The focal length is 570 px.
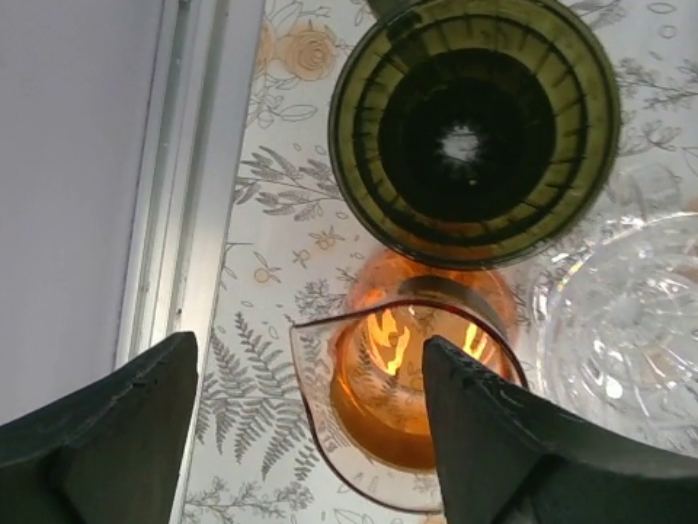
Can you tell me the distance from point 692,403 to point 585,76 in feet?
0.597

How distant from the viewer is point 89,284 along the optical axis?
1.120 feet

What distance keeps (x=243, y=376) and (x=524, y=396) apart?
0.833ft

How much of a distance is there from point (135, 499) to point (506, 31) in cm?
20.0

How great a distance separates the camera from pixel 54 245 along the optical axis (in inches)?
11.86

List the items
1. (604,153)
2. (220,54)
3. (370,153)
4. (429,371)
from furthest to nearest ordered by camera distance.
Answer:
(220,54), (370,153), (604,153), (429,371)

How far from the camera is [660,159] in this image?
0.279 meters

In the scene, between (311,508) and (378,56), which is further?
(311,508)

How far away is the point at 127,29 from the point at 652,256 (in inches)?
12.06

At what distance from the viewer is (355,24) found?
0.967ft

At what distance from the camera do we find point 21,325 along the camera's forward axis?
289 mm

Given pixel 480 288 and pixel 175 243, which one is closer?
pixel 480 288

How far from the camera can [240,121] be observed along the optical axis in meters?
0.317

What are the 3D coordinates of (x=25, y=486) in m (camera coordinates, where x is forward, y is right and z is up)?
(0.059, -0.036, -0.025)

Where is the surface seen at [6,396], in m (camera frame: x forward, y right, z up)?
(0.291, -0.184, -0.072)

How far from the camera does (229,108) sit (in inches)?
12.60

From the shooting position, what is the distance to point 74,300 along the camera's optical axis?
0.331 m

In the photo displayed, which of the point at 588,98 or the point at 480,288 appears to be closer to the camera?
the point at 588,98

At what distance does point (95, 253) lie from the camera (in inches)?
13.35

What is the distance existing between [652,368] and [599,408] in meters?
0.032

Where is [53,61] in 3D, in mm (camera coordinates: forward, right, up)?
(268, -145, 98)

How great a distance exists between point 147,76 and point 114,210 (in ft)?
0.280

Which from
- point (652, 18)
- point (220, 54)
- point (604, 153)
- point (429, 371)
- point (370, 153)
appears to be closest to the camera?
point (429, 371)
